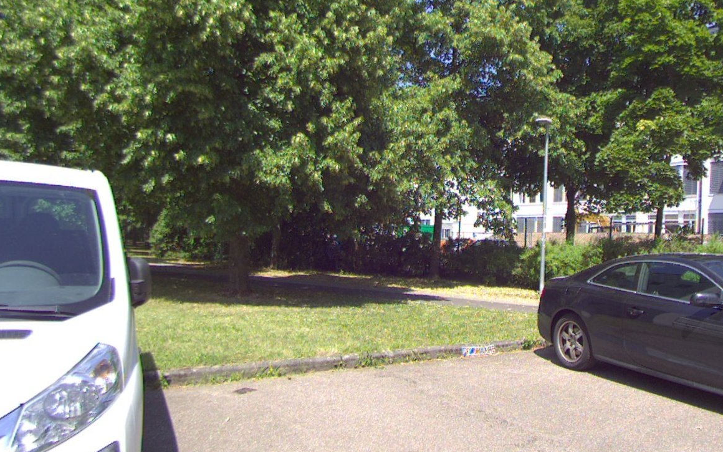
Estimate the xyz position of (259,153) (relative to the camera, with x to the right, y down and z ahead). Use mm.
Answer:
(-1847, -1276, 11534)

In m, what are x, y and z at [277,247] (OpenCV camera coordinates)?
(-3.62, 0.91, 27.19)

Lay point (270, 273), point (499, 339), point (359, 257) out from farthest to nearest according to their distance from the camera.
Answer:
point (359, 257) > point (270, 273) > point (499, 339)

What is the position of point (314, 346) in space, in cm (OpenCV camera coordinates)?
(-55, 138, 738)

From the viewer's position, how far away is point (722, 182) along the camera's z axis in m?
49.1

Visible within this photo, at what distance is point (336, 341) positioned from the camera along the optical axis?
772 centimetres

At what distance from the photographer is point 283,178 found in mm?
11316

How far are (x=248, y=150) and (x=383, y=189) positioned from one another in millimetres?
2942

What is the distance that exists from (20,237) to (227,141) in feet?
26.2

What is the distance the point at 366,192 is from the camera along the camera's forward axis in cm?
1338

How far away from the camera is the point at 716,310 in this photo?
5202mm

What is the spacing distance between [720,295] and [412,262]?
16992mm

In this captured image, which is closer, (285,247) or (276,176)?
(276,176)

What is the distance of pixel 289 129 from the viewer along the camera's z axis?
465 inches

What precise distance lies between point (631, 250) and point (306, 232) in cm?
1335

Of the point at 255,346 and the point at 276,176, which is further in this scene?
the point at 276,176

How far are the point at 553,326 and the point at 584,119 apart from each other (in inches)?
469

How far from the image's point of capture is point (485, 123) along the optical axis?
67.2 feet

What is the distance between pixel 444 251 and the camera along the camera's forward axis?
70.0 feet

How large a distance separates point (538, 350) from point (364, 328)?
253cm

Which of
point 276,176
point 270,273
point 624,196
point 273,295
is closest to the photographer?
point 276,176

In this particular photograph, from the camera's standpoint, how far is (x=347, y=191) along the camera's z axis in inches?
569

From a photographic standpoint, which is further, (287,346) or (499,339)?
(499,339)
